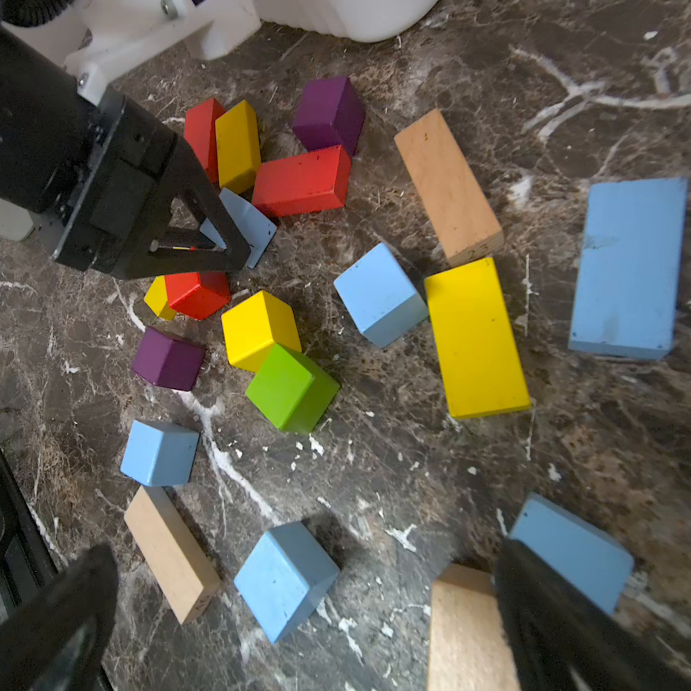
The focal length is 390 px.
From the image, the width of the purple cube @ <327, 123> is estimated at 4.0 centimeters.
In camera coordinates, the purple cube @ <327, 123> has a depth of 21.3 centimeters.
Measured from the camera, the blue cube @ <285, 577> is 16.6 centimeters away.
